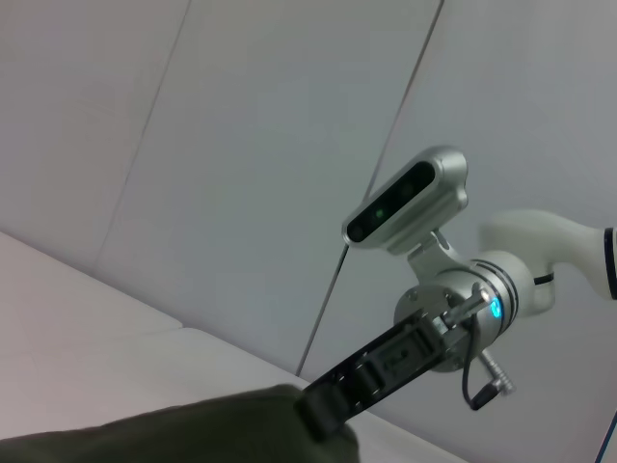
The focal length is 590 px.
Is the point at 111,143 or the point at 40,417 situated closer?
the point at 40,417

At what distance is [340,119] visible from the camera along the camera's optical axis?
853 millimetres

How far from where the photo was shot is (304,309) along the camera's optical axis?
0.86 meters

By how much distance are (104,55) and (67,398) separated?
643 millimetres

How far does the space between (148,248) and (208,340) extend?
7.65 inches

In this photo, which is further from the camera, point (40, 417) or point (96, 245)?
point (96, 245)

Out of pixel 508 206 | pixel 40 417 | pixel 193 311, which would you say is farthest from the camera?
pixel 193 311

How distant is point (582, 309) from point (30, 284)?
0.72 meters

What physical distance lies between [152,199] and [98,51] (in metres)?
0.27

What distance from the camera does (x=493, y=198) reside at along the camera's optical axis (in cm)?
78.6

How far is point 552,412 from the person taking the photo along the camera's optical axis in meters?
0.75

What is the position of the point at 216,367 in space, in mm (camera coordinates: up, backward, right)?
(-168, -749, -109)

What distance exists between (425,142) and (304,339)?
33.0 centimetres

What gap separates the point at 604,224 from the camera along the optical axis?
74.2 centimetres

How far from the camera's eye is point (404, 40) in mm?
826

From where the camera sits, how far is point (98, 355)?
64.5 cm

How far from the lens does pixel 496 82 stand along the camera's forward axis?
78.8 centimetres

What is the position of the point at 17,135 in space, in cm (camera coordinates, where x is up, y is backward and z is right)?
(17.2, -102.1, -48.9)

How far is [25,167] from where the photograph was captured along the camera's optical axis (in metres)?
1.01

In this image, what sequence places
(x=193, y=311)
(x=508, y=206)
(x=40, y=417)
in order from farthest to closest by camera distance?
1. (x=193, y=311)
2. (x=508, y=206)
3. (x=40, y=417)

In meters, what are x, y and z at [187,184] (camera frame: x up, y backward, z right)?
(0.080, -0.926, -0.181)

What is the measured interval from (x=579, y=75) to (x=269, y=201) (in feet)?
1.48
